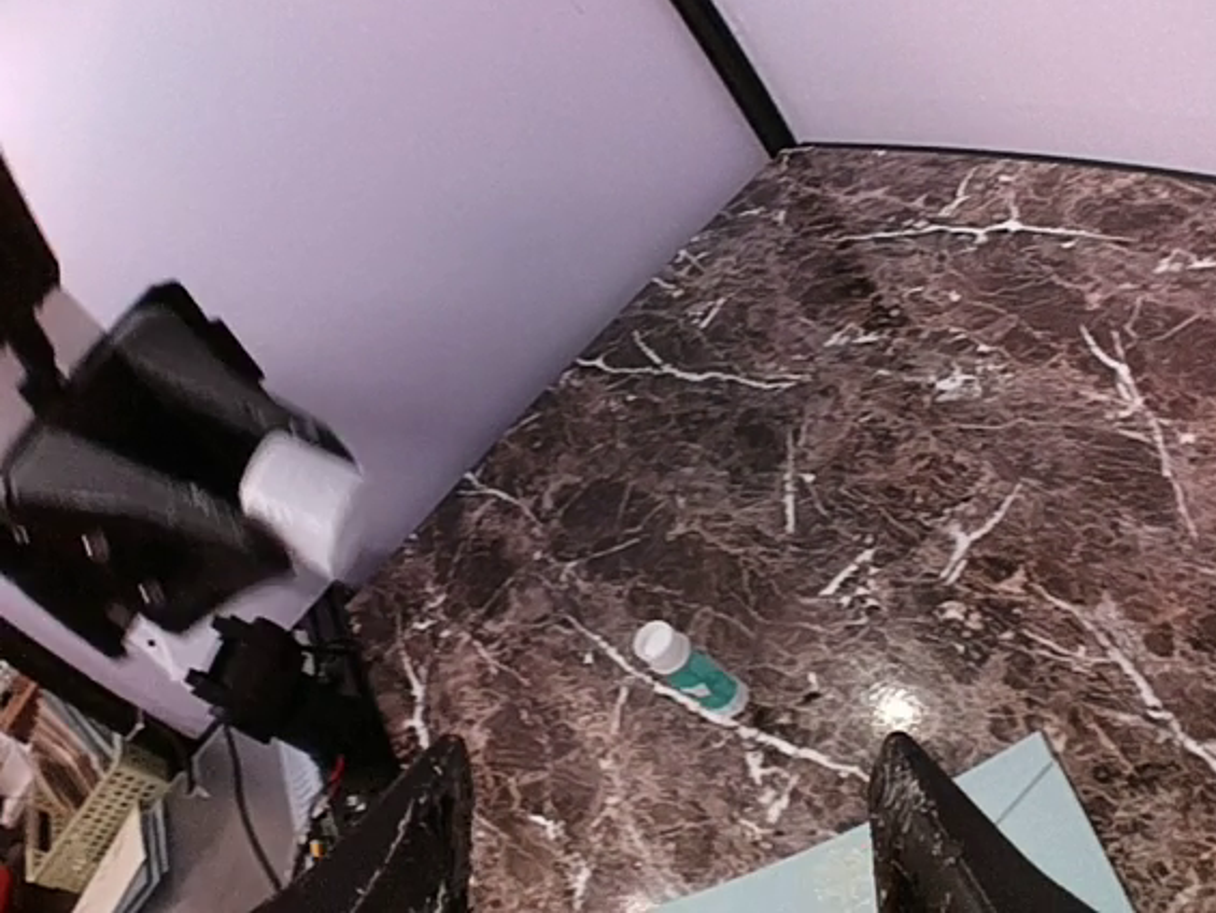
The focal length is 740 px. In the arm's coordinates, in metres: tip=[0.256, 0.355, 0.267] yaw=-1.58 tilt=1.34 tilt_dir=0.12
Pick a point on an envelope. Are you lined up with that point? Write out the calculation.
Envelope: at (1021, 789)
Spot straight below the gripper: below the image
Gap right in the image ≈ 0.029 m
Gap up in the image ≈ 0.055 m
Image right, in the arm's axes = (cos(yaw), sin(yaw)) = (cos(-1.58), sin(-1.58)) = (-0.009, -1.000)
Image up, in the arm's axes = (-sin(yaw), cos(yaw)) = (1.000, -0.009)
Move = gap right × image right + gap up × image up = 0.029 × (-0.009, -1.000) + 0.055 × (1.000, -0.009) = (0.055, -0.029) m
Target = tip + move = (0.256, 0.355) + (0.055, -0.029) = (0.311, 0.326) m
Distance to move = √(0.055² + (-0.029)²) = 0.062 m
Lined up (within 0.02 m)? 0.062 ≥ 0.02, so no
